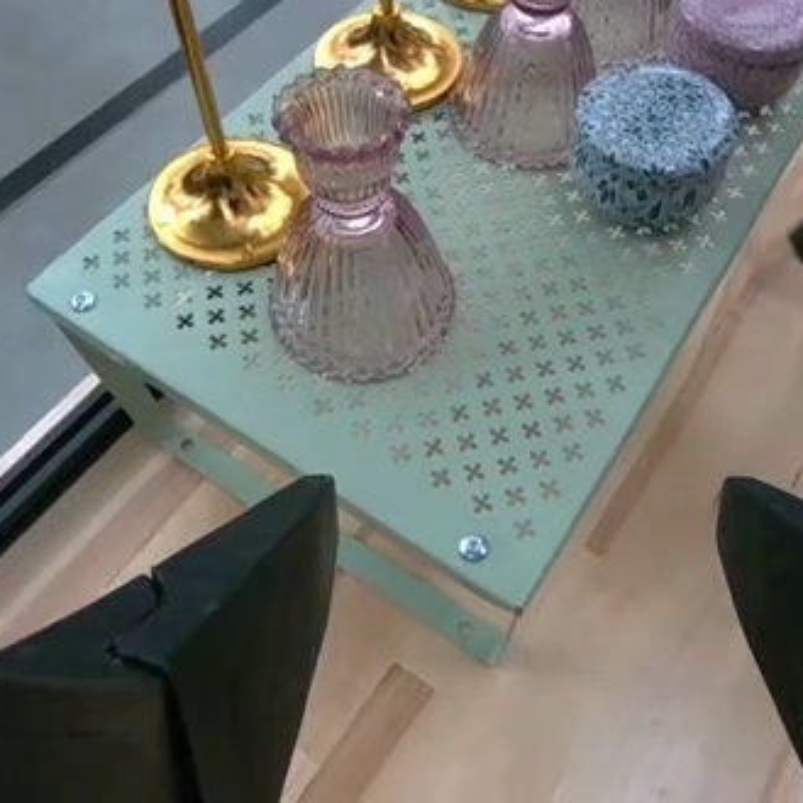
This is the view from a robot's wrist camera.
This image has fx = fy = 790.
Pulling the round flower-patterned jar lid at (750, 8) toward the side edge of the photo it's farthest from: left or right? Answer: left
The round flower-patterned jar lid lands on which side, right or left, if the image is flipped side-to-side? Answer: left
